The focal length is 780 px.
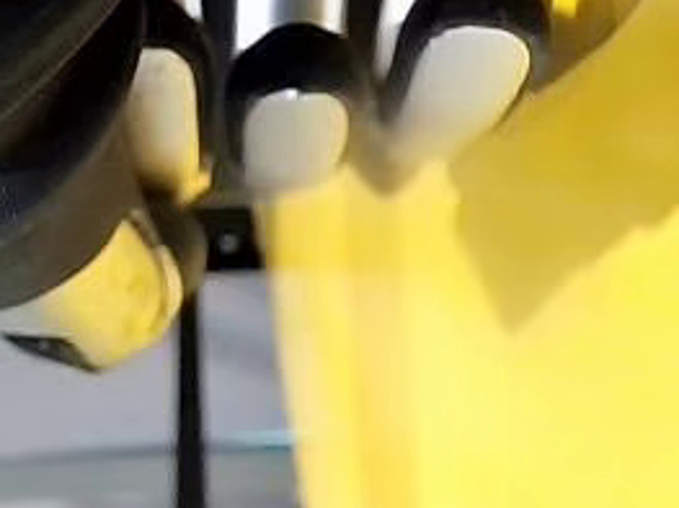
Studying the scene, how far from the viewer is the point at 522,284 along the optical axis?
0.435 feet

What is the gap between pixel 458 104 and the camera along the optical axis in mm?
117

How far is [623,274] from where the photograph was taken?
0.12 metres

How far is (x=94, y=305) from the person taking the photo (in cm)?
10.7

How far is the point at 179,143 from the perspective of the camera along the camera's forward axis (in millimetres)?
112

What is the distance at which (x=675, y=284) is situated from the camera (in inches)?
4.30

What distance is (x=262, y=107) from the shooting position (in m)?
0.11

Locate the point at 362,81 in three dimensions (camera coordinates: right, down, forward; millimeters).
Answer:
(3, -26, 117)

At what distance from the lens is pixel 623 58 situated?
111mm

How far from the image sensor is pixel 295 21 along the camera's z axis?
4.43 inches
